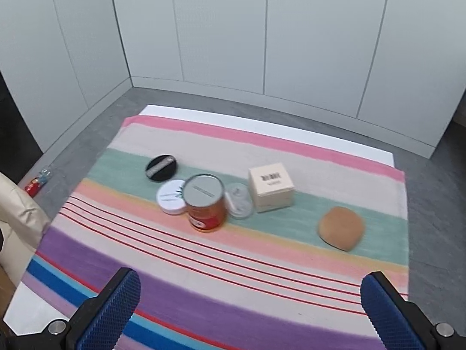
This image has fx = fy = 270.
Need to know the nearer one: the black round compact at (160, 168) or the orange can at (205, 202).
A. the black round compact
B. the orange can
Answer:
B
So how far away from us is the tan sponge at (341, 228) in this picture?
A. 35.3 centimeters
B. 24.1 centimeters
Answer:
A
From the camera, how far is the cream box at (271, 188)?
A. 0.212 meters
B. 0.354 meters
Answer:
B
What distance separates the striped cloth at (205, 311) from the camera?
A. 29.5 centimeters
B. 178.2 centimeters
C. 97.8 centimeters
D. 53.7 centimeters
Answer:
A
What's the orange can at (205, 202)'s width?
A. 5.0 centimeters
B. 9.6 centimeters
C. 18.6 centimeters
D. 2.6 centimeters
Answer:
A
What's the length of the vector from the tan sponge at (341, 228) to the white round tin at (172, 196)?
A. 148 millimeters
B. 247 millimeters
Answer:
B
